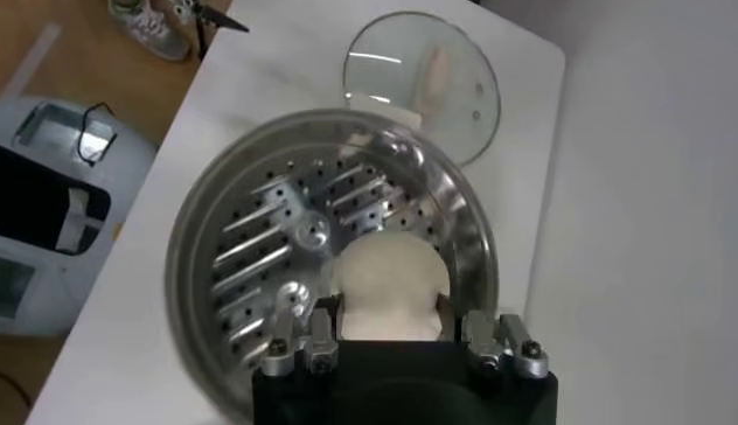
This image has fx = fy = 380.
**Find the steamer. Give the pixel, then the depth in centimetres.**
[258, 249], 38.8 cm

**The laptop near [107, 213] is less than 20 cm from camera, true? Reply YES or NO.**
I don't see a laptop.

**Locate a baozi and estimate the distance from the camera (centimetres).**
[391, 278], 23.6 cm

